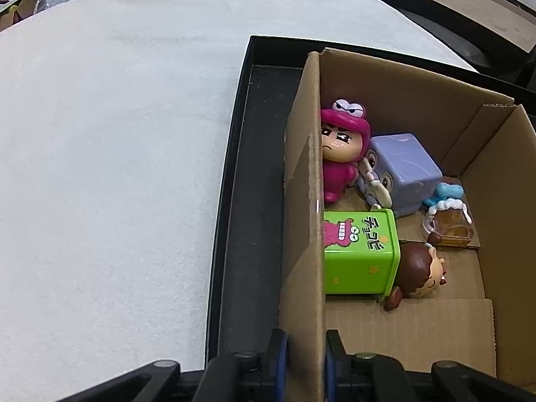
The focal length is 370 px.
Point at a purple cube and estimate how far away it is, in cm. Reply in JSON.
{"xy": [405, 170], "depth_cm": 22.8}
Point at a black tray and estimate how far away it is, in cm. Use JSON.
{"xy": [248, 251], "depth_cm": 24.4}
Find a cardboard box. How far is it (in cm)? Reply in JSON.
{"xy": [511, 314], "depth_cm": 22.0}
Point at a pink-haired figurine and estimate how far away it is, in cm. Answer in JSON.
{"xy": [344, 127], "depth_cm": 21.9}
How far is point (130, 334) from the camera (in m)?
0.210
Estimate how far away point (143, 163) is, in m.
0.268
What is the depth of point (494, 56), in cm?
47.3
